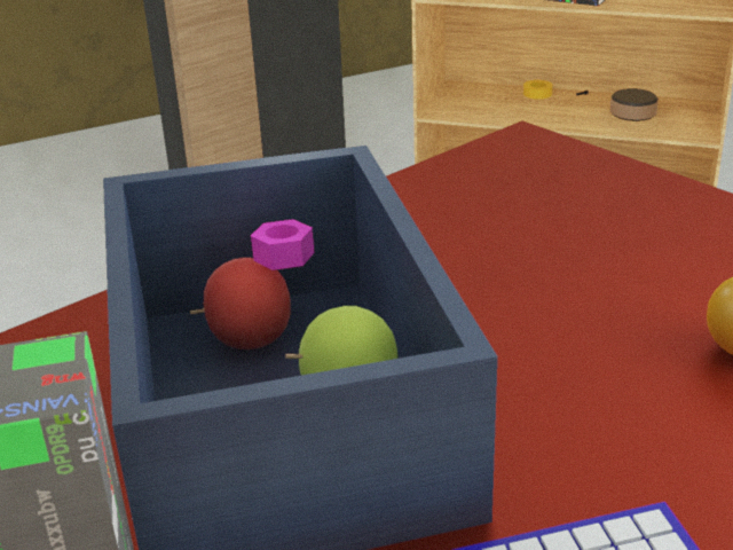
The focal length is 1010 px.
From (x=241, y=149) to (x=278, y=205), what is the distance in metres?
1.43

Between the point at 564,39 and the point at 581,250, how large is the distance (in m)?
1.15

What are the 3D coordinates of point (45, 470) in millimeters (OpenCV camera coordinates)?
(-137, 83, 434)

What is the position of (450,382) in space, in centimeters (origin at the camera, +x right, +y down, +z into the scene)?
(4.5, 5.7, 53.5)

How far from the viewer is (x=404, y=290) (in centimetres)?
66.9

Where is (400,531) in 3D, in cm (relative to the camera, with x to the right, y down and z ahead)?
(2.0, 14.8, 58.0)

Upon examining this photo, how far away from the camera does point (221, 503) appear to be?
0.54 metres

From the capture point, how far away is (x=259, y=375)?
2.390ft

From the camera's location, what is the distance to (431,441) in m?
0.55

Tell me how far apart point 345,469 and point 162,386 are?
0.725 feet

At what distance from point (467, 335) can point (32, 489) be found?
9.35 inches

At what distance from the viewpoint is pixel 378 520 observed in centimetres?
57.2

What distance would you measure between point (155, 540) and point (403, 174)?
561mm

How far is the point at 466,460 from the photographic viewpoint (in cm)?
56.6

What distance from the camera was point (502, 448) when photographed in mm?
652

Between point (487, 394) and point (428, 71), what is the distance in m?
1.43

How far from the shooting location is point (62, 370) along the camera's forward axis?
45.0 centimetres

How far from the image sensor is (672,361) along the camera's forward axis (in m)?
0.73
